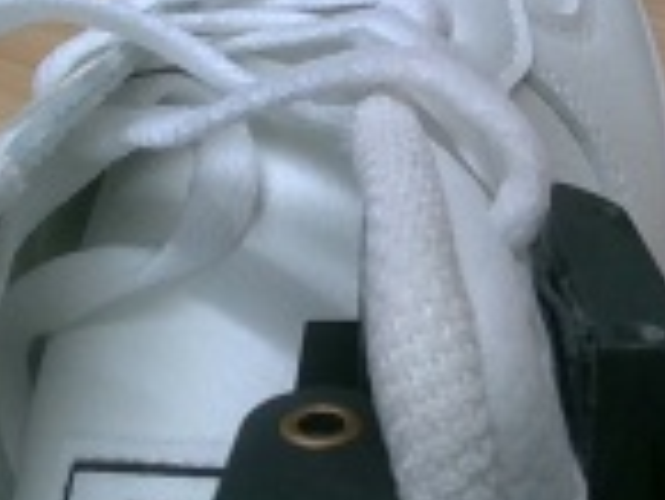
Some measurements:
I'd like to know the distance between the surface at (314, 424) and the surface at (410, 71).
5.4 centimetres
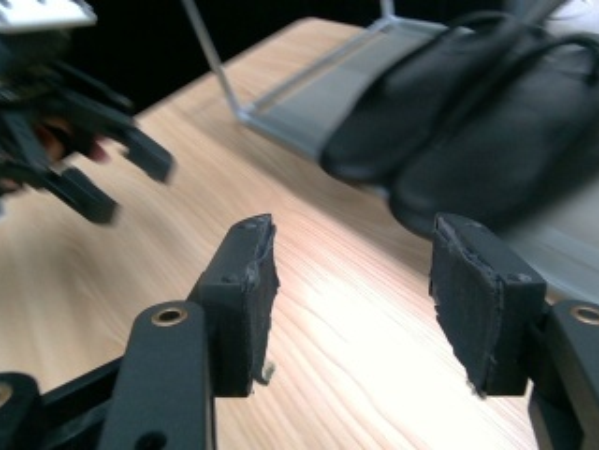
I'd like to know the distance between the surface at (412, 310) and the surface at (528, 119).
17.8 centimetres
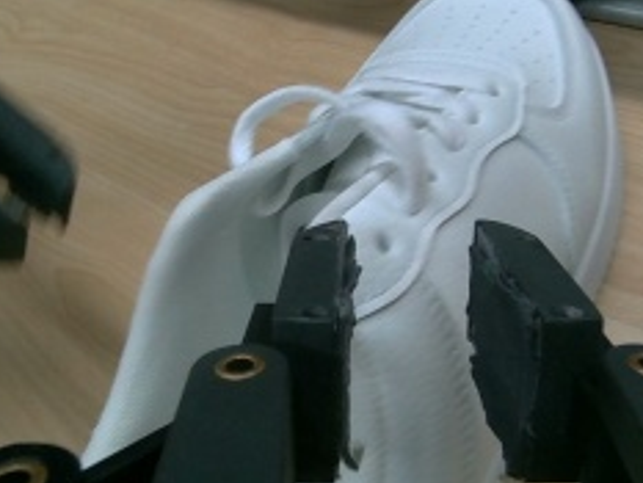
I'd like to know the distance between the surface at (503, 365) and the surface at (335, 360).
2.6 centimetres
